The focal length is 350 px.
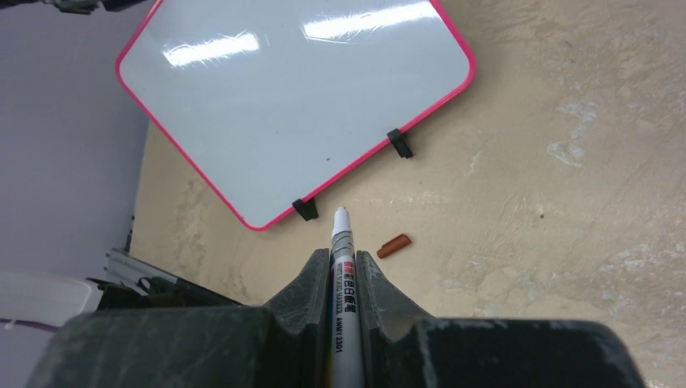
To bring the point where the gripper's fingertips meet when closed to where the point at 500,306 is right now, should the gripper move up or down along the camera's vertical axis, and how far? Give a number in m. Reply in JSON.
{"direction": "down", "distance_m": 0.077}

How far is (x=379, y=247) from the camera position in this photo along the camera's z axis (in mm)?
410

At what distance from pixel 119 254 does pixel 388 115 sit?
2.210 ft

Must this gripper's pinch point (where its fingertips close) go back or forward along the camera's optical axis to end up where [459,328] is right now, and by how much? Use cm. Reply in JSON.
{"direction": "back", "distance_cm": 11.4}

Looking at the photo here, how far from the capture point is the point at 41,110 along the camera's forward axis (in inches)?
24.91

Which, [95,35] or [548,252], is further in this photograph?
[95,35]

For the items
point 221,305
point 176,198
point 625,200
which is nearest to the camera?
point 625,200

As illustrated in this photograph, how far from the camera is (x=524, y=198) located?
33.1 cm

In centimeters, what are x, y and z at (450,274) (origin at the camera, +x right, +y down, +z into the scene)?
(10.5, 7.8, 36.2)

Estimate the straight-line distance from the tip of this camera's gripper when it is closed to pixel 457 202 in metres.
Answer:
0.246

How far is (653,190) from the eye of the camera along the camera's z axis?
280mm

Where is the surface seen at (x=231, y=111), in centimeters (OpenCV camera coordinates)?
(-14.1, -10.5, 41.9)

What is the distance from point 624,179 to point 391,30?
0.246m

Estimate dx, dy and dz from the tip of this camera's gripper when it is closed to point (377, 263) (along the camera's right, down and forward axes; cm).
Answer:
(3.4, 4.9, 25.9)

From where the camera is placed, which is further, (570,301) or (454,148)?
(454,148)

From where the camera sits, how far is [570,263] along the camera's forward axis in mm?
306

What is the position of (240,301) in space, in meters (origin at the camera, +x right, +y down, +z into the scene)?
(-0.164, 0.156, 0.529)

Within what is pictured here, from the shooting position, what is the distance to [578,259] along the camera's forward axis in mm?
303

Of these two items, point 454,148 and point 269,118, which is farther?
point 269,118

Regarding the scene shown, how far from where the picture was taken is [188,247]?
61.4 centimetres

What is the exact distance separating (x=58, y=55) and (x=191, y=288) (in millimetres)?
502

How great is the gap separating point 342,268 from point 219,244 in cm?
50.2

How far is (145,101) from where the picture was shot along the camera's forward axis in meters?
0.441

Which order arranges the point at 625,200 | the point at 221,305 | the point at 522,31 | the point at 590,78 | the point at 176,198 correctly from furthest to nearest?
the point at 176,198 → the point at 221,305 → the point at 522,31 → the point at 590,78 → the point at 625,200

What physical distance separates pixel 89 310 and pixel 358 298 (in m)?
0.515

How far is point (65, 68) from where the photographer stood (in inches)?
25.81

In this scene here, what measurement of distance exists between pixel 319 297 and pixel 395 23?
0.321 metres
